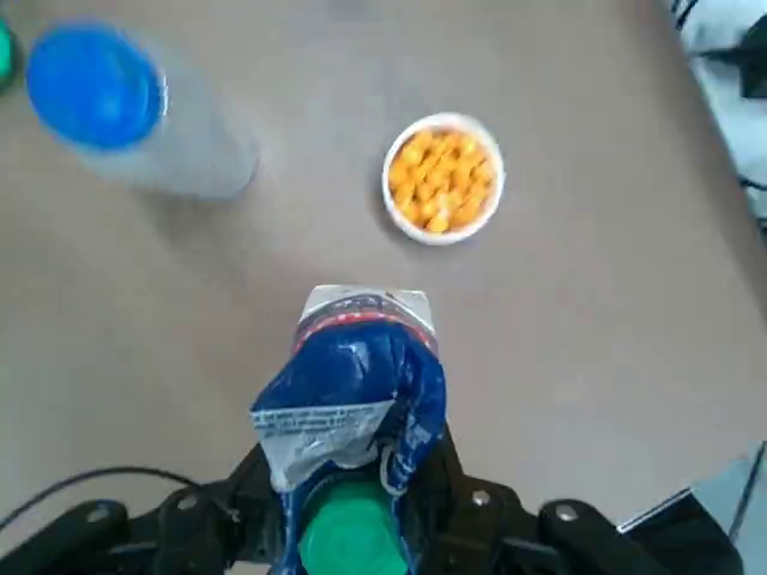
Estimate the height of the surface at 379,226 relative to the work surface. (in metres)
0.000m
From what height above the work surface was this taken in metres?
0.511m
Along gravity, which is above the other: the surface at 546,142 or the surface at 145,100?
The surface at 145,100
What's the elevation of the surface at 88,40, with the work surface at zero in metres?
0.246m
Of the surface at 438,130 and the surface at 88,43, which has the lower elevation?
The surface at 438,130
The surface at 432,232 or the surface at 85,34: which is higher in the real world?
The surface at 85,34
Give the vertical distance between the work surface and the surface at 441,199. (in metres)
0.058m
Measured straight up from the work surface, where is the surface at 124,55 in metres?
0.243m
